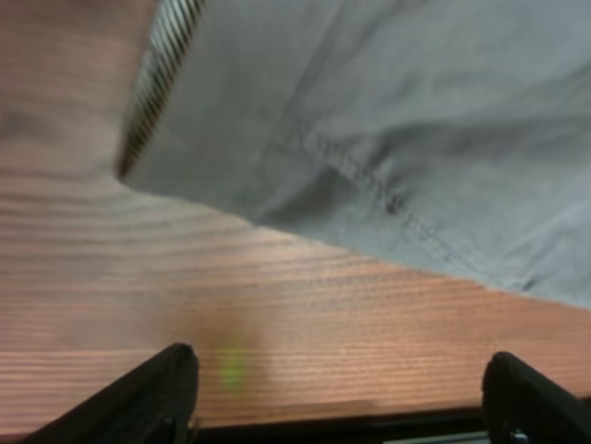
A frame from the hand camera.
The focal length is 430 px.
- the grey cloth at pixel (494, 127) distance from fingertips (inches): 4.7
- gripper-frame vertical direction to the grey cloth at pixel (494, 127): up
